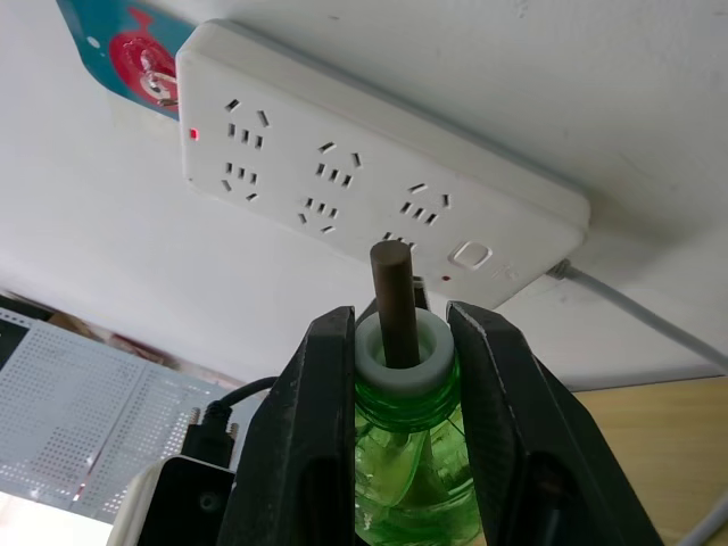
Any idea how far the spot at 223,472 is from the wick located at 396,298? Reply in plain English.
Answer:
Around 121 millimeters.
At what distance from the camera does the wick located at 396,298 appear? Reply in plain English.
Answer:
The depth is 81 millimeters.
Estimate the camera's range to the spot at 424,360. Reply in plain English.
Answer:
It's roughly 89 millimeters from the lens.
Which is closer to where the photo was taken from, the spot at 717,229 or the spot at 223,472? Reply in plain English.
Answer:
The spot at 223,472 is nearer the lens.
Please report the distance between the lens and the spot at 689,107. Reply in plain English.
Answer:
Approximately 156 millimeters.
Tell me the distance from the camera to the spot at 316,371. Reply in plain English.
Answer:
Looks like 72 millimeters.
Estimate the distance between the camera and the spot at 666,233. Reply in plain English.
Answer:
204 millimeters from the camera.
